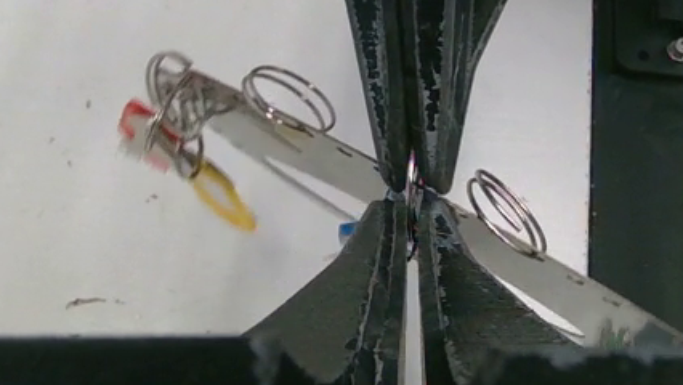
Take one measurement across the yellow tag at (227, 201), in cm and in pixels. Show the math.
Physical size ≈ 3.9 cm
Endpoints: (199, 173), (253, 227)
Apparent size = √((253 - 199)² + (227 - 173)²) = 76 px
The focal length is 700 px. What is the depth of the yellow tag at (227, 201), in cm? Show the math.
Distance = focal length · physical size / apparent size = 700 · 3.9 / 76 = 35.9 cm
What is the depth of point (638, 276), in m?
0.334
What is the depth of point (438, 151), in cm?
13.4
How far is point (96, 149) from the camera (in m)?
0.347
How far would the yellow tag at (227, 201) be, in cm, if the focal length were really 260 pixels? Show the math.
Distance = focal length · physical size / apparent size = 260 · 3.9 / 76 = 13.3 cm
